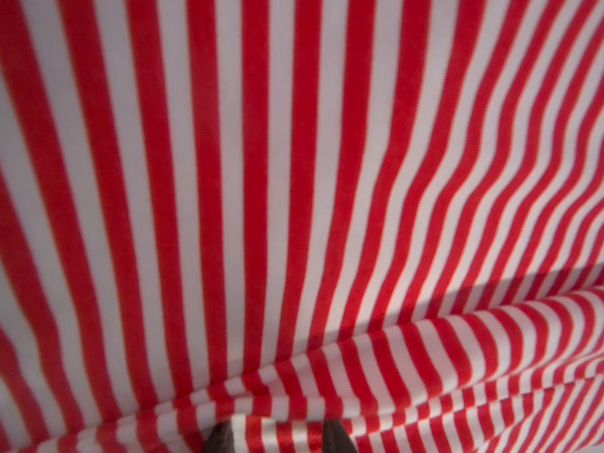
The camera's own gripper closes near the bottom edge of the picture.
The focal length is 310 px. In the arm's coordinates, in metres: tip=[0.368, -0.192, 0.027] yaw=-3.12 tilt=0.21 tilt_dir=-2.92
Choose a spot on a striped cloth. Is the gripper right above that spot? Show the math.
Striped cloth: pixel (271, 213)
Going straight down, the gripper lands at: (275, 428)
Gap right in the image ≈ 0.001 m
Gap up in the image ≈ 0.063 m
Image right, in the arm's axes = (cos(yaw), sin(yaw)) = (cos(-3.12), sin(-3.12)) = (-1.000, -0.022)
Image up, in the arm's axes = (-sin(yaw), cos(yaw)) = (0.022, -1.000)
Move = gap right * image right + gap up * image up = 0.001 * (-1.000, -0.022) + 0.063 * (0.022, -1.000) = (0.000, -0.063) m
Target = tip + move = (0.368, -0.192) + (0.000, -0.063) = (0.368, -0.255) m
Length of the move = sqrt(0.000^2 + (-0.063)^2) = 0.063 m
Lined up (within 0.02 m)? 0.063 >= 0.02, so no
